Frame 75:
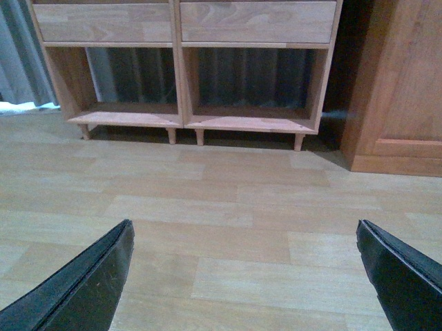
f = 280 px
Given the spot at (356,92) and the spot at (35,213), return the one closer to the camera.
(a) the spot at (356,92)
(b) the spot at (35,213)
b
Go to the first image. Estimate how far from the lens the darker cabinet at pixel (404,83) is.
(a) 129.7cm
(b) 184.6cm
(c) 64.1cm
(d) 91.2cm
d
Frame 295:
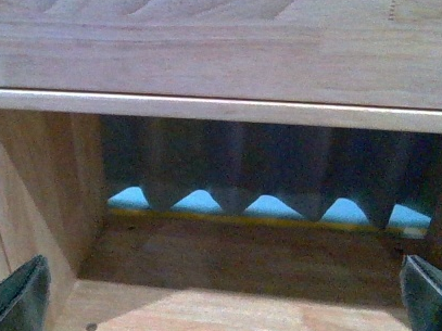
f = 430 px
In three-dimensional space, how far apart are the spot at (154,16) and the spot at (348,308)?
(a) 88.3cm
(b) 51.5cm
b
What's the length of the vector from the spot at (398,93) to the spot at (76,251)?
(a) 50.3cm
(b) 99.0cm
a
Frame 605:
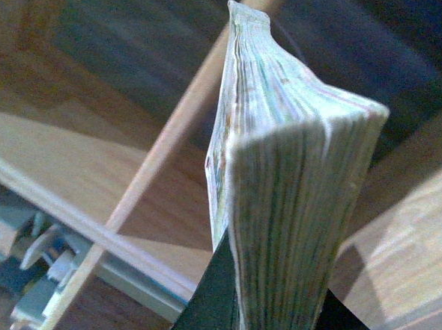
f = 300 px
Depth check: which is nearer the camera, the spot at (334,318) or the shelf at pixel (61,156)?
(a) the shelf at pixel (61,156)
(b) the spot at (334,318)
b
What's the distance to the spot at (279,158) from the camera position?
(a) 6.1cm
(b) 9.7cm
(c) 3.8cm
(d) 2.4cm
a
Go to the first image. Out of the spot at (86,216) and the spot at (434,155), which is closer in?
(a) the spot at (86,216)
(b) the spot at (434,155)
a
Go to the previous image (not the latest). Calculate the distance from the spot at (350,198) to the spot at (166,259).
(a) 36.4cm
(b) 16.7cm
a
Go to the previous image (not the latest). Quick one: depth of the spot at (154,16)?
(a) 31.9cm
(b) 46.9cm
a
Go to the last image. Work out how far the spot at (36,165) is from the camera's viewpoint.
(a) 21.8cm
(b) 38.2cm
b
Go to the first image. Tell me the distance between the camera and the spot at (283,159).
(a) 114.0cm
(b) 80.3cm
a
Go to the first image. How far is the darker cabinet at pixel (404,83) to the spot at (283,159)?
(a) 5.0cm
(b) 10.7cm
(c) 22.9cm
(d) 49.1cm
d
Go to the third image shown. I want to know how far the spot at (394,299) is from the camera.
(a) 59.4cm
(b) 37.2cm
b
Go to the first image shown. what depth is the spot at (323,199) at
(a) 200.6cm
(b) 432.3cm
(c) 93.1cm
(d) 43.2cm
c
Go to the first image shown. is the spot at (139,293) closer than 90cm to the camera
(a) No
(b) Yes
b
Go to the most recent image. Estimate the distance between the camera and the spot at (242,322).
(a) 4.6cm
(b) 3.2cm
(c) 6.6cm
c
